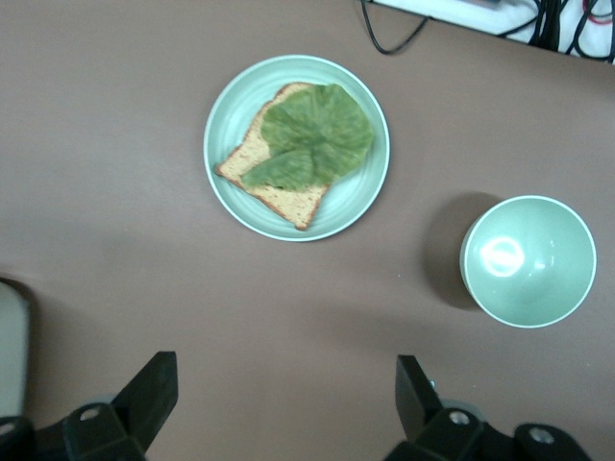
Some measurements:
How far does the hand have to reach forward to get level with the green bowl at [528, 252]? Roughly 9.9 in.
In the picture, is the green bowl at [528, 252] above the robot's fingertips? Yes.
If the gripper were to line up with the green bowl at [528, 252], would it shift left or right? Right, I think.
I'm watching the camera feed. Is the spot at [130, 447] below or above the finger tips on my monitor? In the image, the spot at [130, 447] is below the finger tips.
